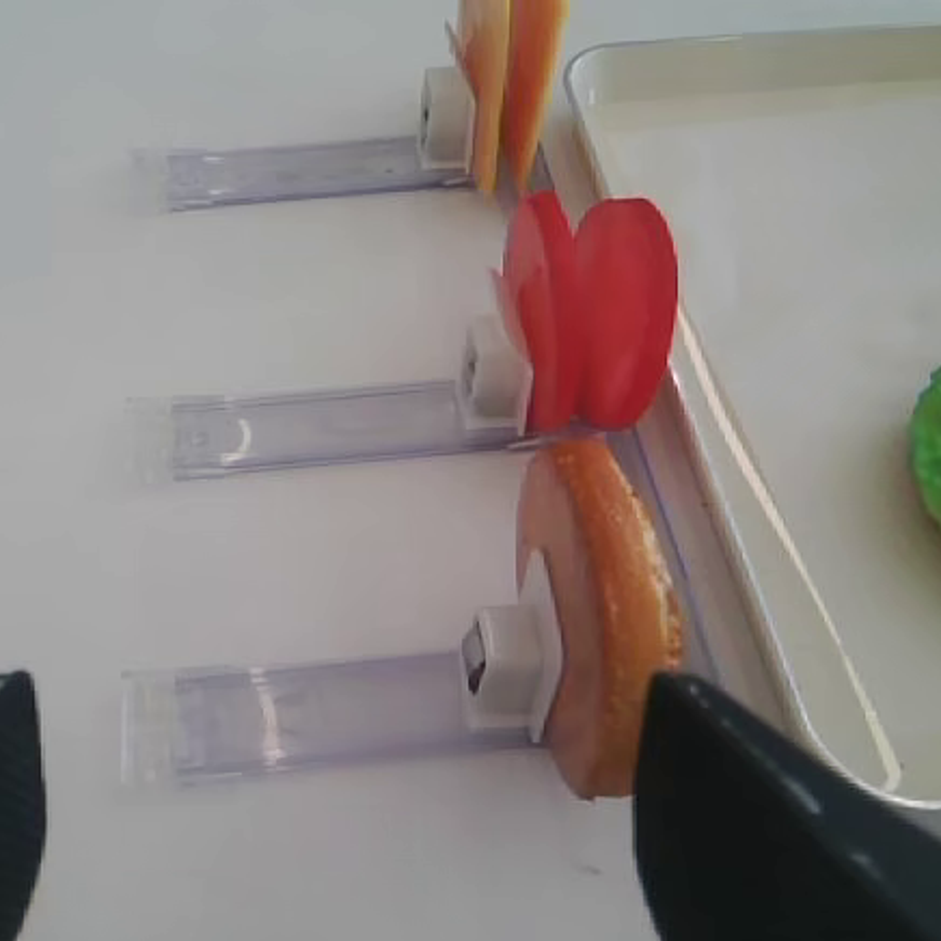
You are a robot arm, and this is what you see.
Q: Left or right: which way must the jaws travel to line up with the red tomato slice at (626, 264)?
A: right
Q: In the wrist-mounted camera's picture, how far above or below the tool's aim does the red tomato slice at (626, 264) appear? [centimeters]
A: up 0.8
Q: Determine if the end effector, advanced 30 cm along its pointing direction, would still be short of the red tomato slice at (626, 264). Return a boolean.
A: false
